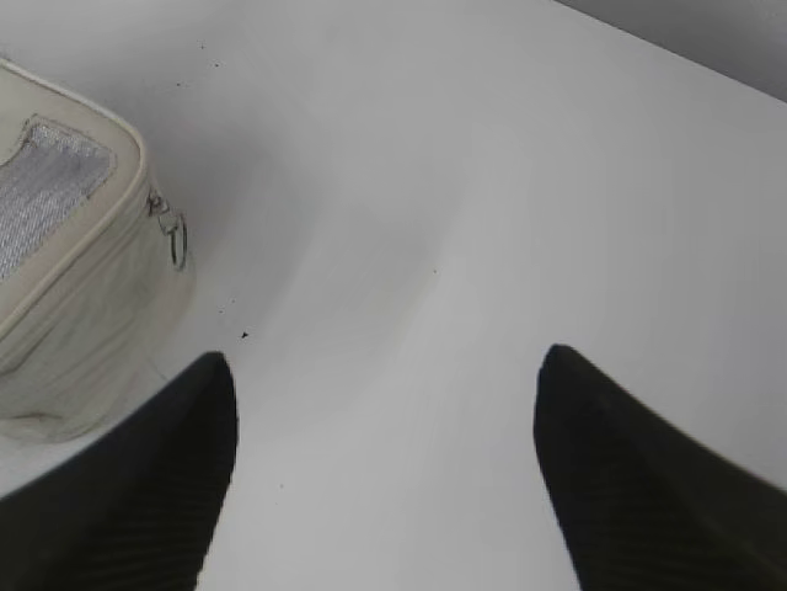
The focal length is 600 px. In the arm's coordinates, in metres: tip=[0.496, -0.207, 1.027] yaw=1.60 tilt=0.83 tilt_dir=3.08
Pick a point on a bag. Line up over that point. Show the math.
Bag: at (74, 283)
Going straight down, the gripper lands at: (343, 481)
Offset right in the picture: about -0.107 m
Offset up in the picture: about 0.064 m
Picture right, in the arm's axes = (cos(yaw), sin(yaw)) = (cos(1.60), sin(1.60)) = (-0.029, 1.000)
Picture up, in the arm's axes = (-sin(yaw), cos(yaw)) = (-1.000, -0.029)
Move = offset right * picture right + offset up * picture up = -0.107 * (-0.029, 1.000) + 0.064 * (-1.000, -0.029) = (-0.061, -0.109) m
New position = tip + move = (0.496, -0.207) + (-0.061, -0.109) = (0.435, -0.316) m
Distance to move = sqrt((-0.061)^2 + (-0.109)^2) = 0.125 m
Lined up before the move (within 0.02 m)? 0.125 >= 0.02, so no
